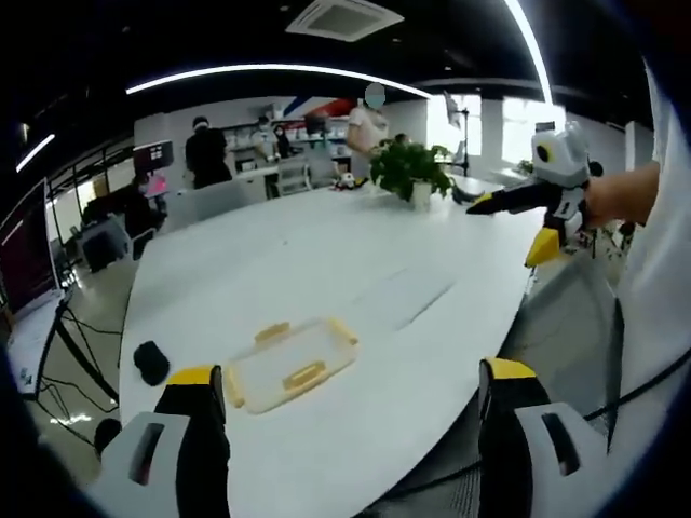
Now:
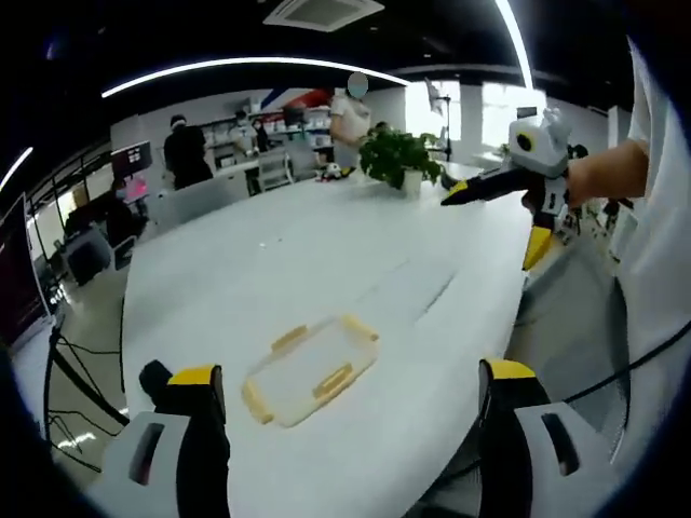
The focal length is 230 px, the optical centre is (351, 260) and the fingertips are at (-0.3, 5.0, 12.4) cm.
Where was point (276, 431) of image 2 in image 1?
[246, 416]
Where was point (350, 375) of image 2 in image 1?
[323, 372]
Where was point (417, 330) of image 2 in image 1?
[399, 338]
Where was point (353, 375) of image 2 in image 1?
[327, 372]
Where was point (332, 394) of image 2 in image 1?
[303, 388]
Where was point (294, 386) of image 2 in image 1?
[268, 377]
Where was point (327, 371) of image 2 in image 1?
[303, 367]
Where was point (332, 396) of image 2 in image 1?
[304, 390]
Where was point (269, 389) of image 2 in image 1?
[247, 377]
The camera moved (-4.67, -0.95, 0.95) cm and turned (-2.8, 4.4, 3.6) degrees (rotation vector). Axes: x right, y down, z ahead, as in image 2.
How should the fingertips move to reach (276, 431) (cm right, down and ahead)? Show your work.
Match in image 1: (246, 416)
Lens distortion: too large to triangulate
Depth ≈ 20.7 cm
Right of the camera ≈ -8.8 cm
Down from the camera ≈ 20.4 cm
Offset = (right, down, depth) − fingertips = (-8.8, 20.4, 20.7) − (-0.3, 5.0, 12.4) = (-8.5, 15.4, 8.3) cm
Between the fingers? no
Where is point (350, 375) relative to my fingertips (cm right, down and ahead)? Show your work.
Match in image 1: (323, 372)
Lens distortion: small
With the camera's turn undone = (323, 372) rotated by (2.8, -4.4, -3.6) degrees = (312, 362)
Parallax in x = 312 − 350 = -38 px
Pixels from centre = 312 − 351 = -39 px
Depth = (focal length × move right − pixels from centre × move ahead) / parallax = (230 × (-4.67) − (-39) × 0.95) / (-38) = (-1074.1 − (-37.05)) / (-38) = -1037.05 / (-38) = 27.3 cm
Right of the camera ≈ -0.1 cm
Down from the camera ≈ 15.0 cm
Offset = (right, down, depth) − fingertips = (-0.1, 15.0, 27.3) − (-0.3, 5.0, 12.4) = (0.2, 10.0, 14.9) cm
Between the fingers? no
